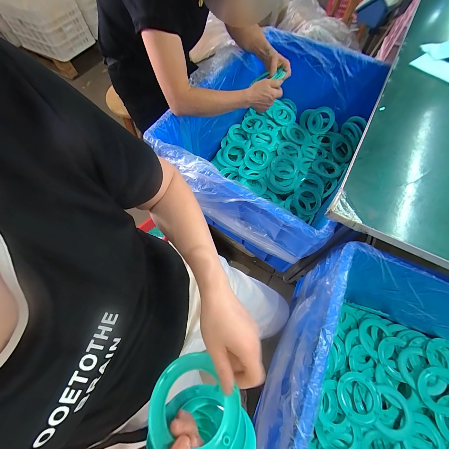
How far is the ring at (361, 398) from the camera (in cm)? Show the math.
Endpoints: (359, 372), (359, 425)
Physical size: about 13.6 cm
Apparent size = 425 - 372 = 53 px
Focal length: about 210 px
Depth = focal length * physical size / apparent size = 210 * 13.6 / 53 = 53.9 cm
